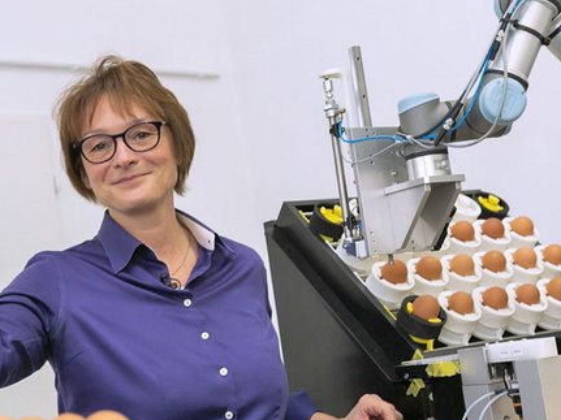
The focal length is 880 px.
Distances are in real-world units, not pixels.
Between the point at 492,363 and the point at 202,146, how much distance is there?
93.7 inches

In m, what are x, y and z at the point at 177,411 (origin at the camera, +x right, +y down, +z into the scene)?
(-0.14, 0.27, 1.17)

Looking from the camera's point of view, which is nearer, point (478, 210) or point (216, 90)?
point (478, 210)

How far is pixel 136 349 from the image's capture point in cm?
119

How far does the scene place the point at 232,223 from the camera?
352cm

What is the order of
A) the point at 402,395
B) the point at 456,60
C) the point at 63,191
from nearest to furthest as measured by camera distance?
1. the point at 402,395
2. the point at 456,60
3. the point at 63,191

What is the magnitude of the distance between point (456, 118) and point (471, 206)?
55cm

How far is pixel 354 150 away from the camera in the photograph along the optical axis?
4.77ft

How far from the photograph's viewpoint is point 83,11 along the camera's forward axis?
3318 mm

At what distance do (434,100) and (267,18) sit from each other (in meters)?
2.09

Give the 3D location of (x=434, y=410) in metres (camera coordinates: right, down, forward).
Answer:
(0.25, 0.32, 1.42)

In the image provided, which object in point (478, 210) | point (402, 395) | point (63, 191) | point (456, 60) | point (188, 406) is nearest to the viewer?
point (188, 406)

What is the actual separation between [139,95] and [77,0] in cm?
214

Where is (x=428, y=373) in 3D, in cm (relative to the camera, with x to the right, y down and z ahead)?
(23, 26, 137)

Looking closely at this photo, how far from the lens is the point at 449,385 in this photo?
1359 millimetres

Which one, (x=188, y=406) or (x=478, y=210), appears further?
(x=478, y=210)

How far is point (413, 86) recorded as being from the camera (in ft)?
8.60

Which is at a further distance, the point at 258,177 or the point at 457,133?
the point at 258,177

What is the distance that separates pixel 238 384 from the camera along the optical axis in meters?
1.24

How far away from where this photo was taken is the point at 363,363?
1.53 m

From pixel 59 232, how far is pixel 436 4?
1.49m

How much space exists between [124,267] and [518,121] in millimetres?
1355

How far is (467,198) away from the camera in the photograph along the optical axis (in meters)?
1.90
